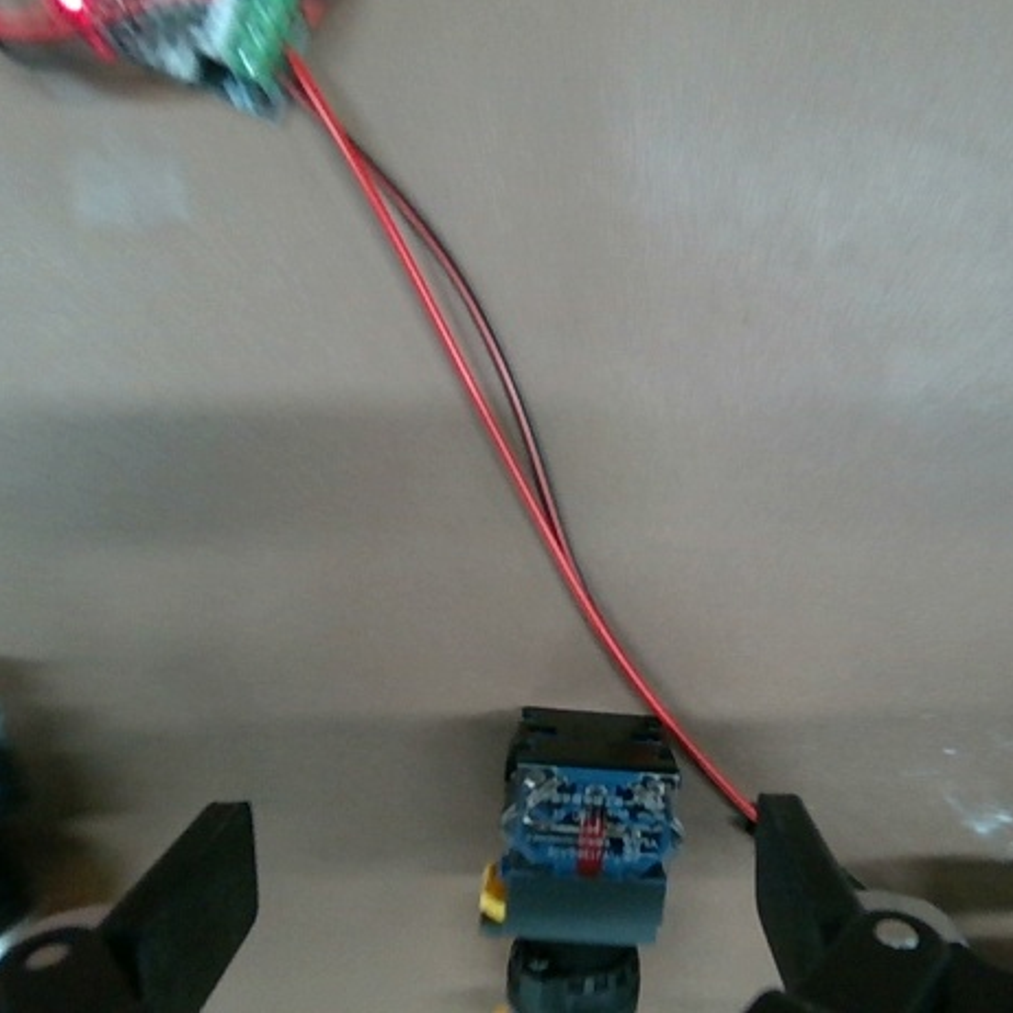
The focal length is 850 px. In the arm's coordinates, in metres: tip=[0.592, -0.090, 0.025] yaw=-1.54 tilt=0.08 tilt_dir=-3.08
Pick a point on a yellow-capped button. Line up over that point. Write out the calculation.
Yellow-capped button: at (494, 893)
Spot straight below the gripper: (512, 801)
Gap right in the picture: about -0.005 m
Gap up in the picture: about -0.025 m
Picture right, in the arm's axes = (cos(yaw), sin(yaw)) = (cos(-1.54), sin(-1.54)) = (0.031, -1.000)
Picture up, in the arm's axes = (-sin(yaw), cos(yaw)) = (1.000, 0.031)
Move = gap right * picture right + gap up * picture up = -0.005 * (0.031, -1.000) + (-0.025) * (1.000, 0.031) = (-0.025, 0.004) m
Target = tip + move = (0.592, -0.090) + (-0.025, 0.004) = (0.567, -0.086) m
Length of the move = sqrt((-0.025)^2 + 0.004^2) = 0.025 m
Lined up to begin with (within 0.02 m)? 0.025 >= 0.02, so no
